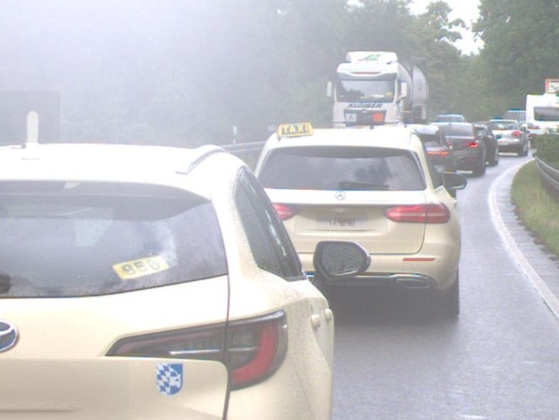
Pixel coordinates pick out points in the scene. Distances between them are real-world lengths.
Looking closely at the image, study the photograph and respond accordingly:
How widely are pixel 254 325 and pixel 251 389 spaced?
172 mm

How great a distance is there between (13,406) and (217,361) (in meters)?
0.56

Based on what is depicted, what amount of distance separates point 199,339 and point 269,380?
22 cm

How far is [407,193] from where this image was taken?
18950 millimetres

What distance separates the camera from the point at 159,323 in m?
6.82

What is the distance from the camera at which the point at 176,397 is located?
22.2ft

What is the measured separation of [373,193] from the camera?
62.0ft

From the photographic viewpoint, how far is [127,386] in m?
6.76

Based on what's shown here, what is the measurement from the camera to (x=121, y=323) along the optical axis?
6784 mm

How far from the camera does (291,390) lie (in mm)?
6992

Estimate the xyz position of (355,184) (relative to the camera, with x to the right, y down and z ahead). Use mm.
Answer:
(569, -183, 19158)

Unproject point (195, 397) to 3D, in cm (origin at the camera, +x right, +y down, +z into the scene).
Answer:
(-22, 49, 677)

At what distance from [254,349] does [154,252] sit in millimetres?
818

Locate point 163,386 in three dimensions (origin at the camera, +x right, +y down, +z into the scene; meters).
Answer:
(-0.30, 0.46, 6.77)

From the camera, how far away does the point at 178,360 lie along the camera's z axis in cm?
682

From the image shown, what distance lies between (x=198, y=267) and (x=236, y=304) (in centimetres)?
15

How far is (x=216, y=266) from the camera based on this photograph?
22.7 feet

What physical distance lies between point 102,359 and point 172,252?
0.98 metres
